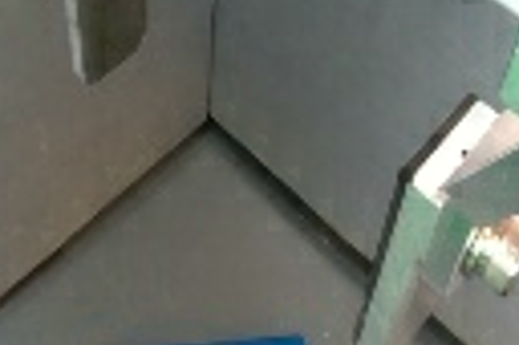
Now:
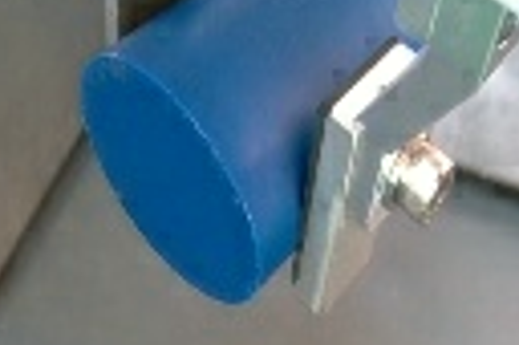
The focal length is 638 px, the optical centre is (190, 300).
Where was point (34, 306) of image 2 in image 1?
[66, 296]
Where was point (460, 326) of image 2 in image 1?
out of view
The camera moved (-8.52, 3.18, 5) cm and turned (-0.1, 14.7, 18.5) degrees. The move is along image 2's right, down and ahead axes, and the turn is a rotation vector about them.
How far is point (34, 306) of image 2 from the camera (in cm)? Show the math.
In image 1: (66, 296)
Lens distortion: small
With the camera's turn undone = (66, 296) rotated by (0.1, -14.7, -18.5) degrees = (-108, 365)
Parallax in x = -108 - 34 = -142 px
Pixels from centre = -108 - 190 = -298 px
Depth = (focal length × move right - pixels from centre × move ahead) / parallax = (638 × (-8.52) - (-298) × 5) / (-142) = (-5435.76 - (-1490)) / (-142) = -3945.76 / (-142) = 27.8 cm
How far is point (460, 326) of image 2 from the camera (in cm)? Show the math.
In image 1: out of view, so can't triangulate
Depth ≈ 27.5 cm
